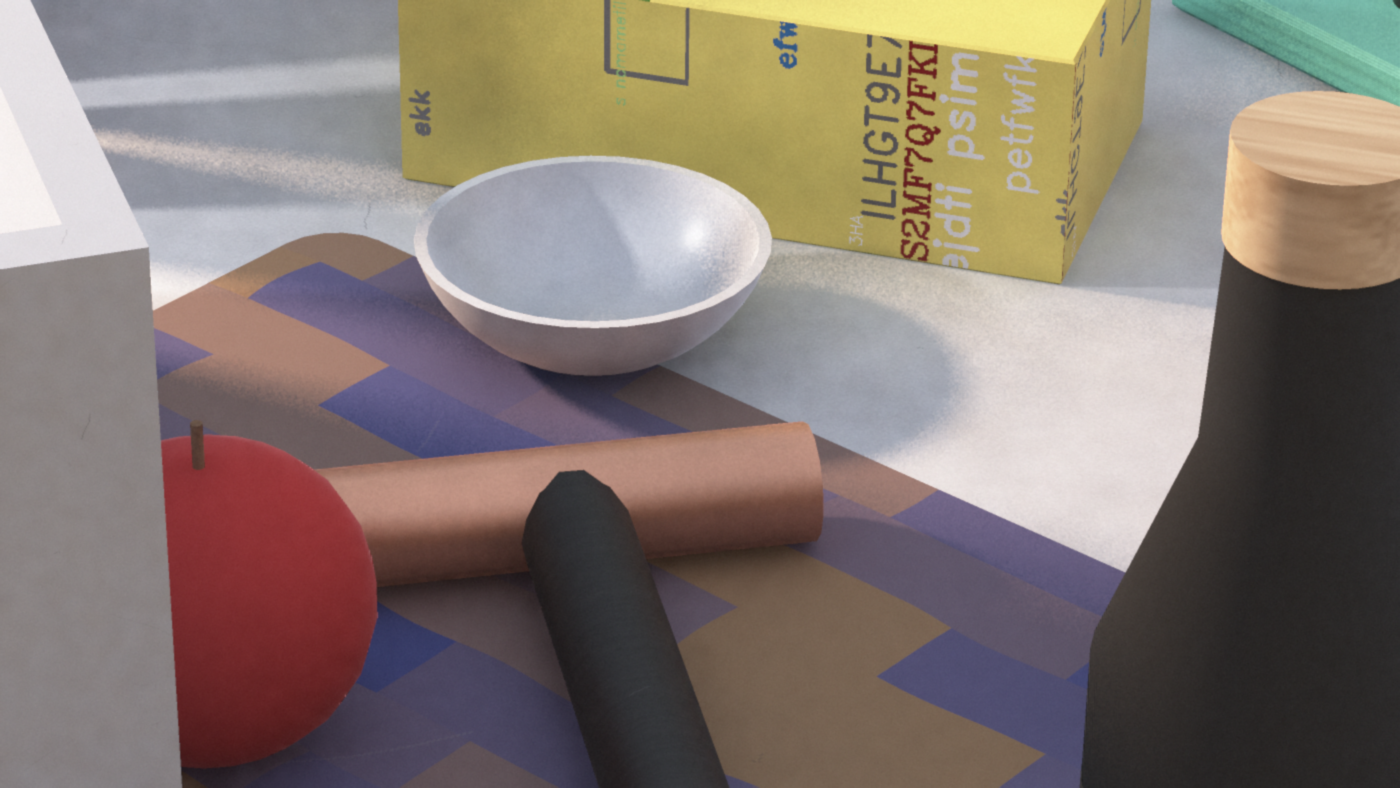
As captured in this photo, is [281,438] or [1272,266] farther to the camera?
[281,438]

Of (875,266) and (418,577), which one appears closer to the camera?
(418,577)

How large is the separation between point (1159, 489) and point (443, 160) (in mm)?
223

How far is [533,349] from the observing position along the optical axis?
99.5 centimetres

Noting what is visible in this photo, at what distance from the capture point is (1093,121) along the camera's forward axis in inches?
41.91

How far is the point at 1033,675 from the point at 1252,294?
0.29 m

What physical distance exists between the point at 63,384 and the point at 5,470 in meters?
0.02

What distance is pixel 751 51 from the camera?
1.05m

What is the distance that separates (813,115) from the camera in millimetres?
1057

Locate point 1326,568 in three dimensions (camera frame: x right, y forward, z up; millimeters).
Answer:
(94, 640, -26)

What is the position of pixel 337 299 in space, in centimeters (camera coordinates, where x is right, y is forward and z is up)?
(-8.9, 104.7, 2.3)

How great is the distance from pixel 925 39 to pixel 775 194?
61 mm

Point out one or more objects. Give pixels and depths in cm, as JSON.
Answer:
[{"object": "bowl", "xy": [592, 260], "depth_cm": 105.3}]

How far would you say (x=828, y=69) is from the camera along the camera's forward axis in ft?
3.44

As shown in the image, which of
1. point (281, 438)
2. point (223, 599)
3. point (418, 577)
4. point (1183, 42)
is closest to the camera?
point (223, 599)

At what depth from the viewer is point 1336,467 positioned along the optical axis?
0.64 m

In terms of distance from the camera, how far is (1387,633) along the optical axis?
645mm

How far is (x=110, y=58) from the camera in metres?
1.16
